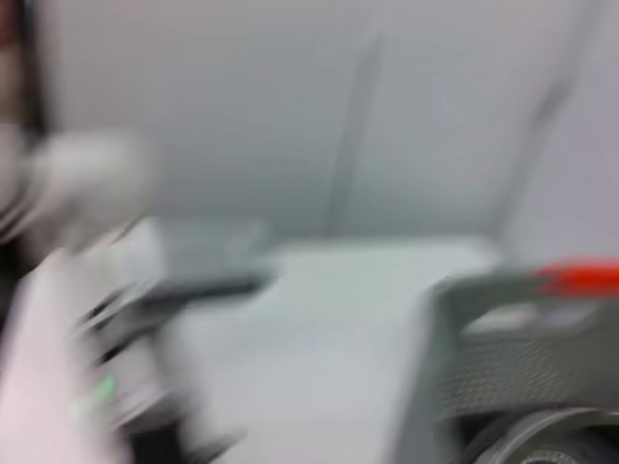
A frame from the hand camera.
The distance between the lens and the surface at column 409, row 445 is 486 mm.
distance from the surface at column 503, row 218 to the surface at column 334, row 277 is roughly 310 mm
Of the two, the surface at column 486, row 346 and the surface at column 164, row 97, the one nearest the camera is the surface at column 486, row 346.
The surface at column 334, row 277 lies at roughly 713 mm from the camera.
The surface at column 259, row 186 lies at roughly 840 mm from the camera.
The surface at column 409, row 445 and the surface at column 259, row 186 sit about 457 mm from each other.
